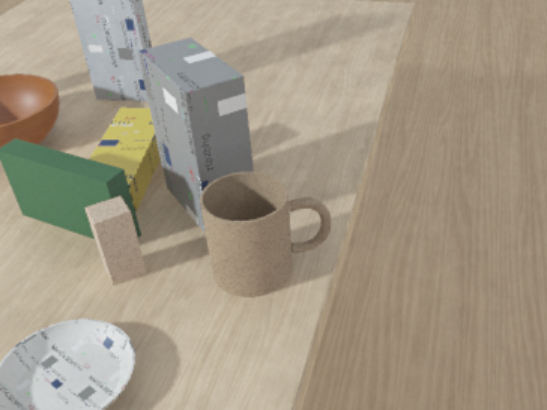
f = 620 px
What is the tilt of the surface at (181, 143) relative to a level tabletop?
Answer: 90°.
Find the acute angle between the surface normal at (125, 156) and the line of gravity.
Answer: 0°.
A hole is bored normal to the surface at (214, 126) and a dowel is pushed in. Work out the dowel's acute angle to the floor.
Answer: 0°.
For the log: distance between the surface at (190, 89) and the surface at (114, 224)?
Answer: 5 inches.
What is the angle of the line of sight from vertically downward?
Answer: 54°.
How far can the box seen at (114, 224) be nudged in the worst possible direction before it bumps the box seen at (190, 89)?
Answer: 3 inches.
